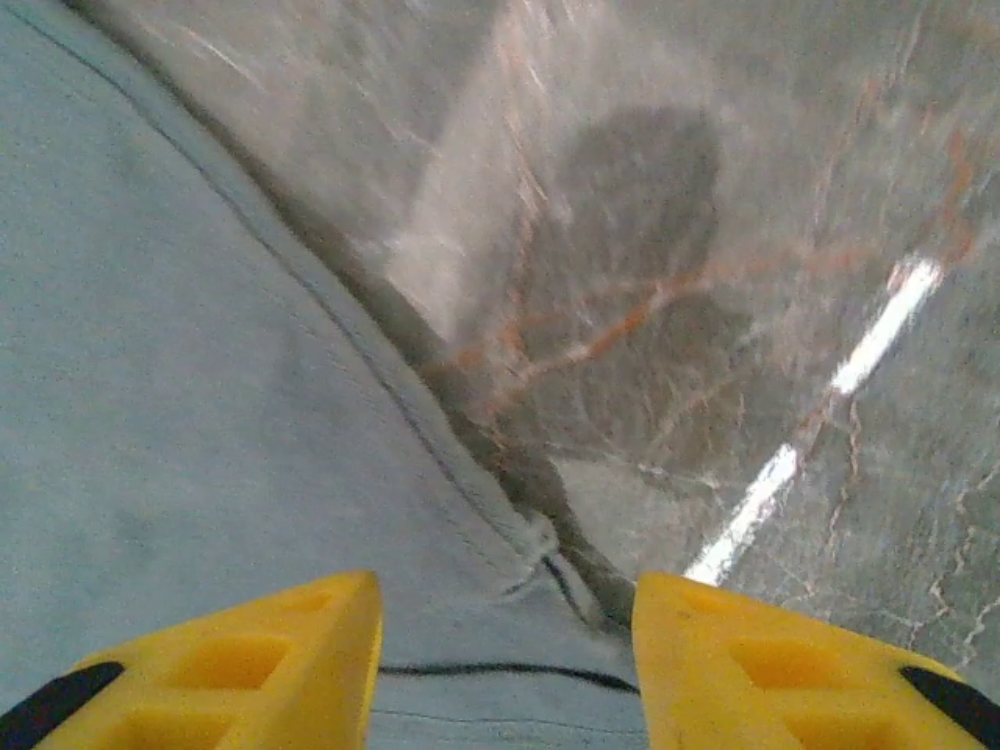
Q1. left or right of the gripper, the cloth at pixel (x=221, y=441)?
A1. Left

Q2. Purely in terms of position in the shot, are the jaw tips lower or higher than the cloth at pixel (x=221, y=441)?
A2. Lower

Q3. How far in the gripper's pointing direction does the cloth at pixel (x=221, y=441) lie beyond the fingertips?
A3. 4.8 centimeters

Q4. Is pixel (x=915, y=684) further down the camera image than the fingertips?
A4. Yes

